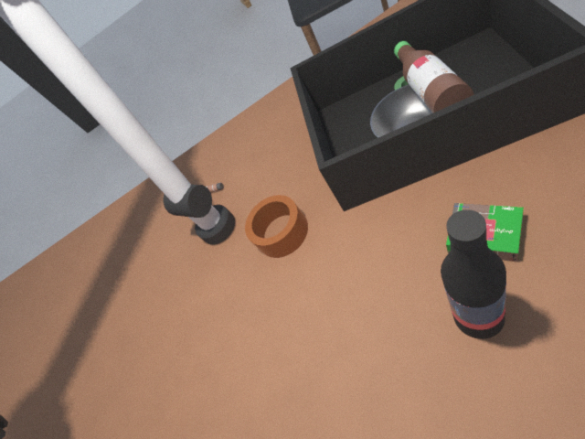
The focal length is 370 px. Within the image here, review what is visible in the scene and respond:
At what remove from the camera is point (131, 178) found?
227.0cm

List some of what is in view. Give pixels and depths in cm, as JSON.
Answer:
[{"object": "bottle", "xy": [430, 78], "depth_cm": 57.3}]

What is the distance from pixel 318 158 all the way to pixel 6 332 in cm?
87.6

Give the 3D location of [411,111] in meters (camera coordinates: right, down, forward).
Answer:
(0.225, -0.204, 0.700)

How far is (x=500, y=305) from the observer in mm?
389

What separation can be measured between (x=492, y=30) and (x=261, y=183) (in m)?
0.548

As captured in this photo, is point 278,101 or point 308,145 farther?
point 278,101

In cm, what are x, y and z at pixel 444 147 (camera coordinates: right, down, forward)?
(23.4, -11.0, 57.2)

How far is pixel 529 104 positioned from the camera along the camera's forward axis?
1.743 ft

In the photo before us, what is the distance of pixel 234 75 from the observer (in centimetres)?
239.8

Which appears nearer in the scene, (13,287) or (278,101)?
(278,101)

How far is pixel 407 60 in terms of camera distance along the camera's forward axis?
642 mm

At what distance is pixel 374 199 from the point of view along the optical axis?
644 mm

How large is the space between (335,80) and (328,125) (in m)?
0.093

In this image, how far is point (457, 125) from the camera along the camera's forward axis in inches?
21.31

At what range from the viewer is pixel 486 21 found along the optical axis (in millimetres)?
729

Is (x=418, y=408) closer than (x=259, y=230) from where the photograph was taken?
Yes

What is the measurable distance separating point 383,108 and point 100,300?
0.715 metres
